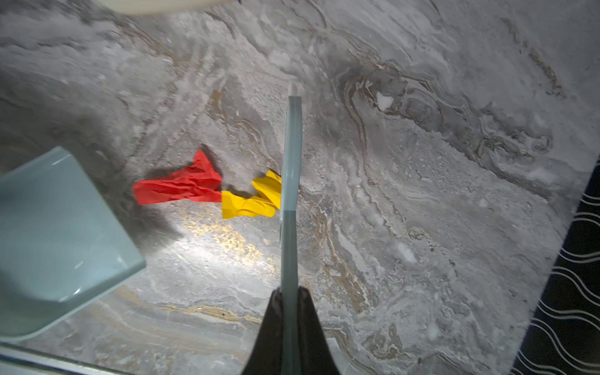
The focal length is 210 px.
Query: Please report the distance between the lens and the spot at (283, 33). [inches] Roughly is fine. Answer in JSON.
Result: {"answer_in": 9}
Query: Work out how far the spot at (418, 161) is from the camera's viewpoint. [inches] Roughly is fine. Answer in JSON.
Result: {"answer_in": 10}
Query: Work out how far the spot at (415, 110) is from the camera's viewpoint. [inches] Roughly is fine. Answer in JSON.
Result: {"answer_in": 10}
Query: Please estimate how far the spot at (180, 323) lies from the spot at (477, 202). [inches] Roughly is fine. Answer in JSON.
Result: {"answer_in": 16}
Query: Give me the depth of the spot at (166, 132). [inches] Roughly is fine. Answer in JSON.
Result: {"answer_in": 9}
